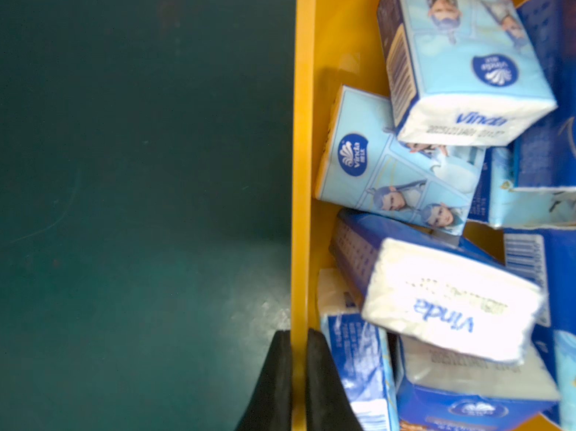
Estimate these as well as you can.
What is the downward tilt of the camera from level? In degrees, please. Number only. 81
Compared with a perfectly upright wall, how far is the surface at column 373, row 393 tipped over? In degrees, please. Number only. 76
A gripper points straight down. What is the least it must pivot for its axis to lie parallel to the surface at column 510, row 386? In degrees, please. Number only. 42
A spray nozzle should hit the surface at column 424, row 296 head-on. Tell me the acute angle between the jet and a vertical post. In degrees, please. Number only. 6
